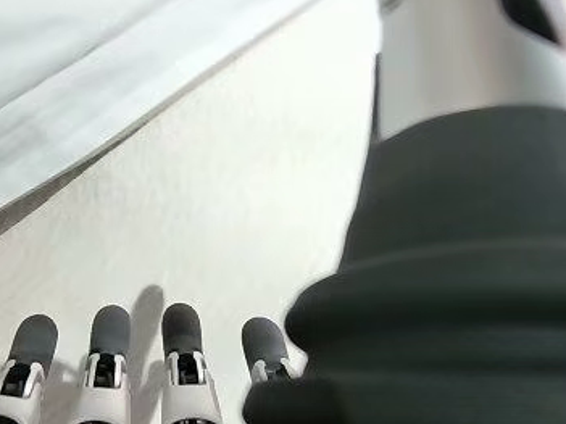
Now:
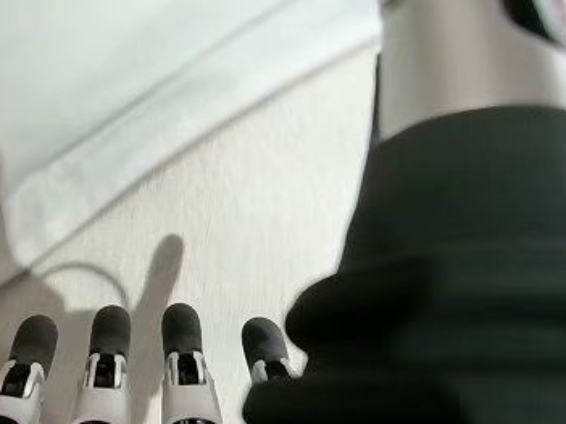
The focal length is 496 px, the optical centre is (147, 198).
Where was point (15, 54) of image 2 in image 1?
out of view
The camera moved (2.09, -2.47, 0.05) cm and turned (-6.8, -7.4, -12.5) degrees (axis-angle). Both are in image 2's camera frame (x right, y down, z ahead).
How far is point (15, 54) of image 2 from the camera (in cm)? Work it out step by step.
In image 1: out of view, so can't triangulate
Depth by eye ≈ 32.9 cm
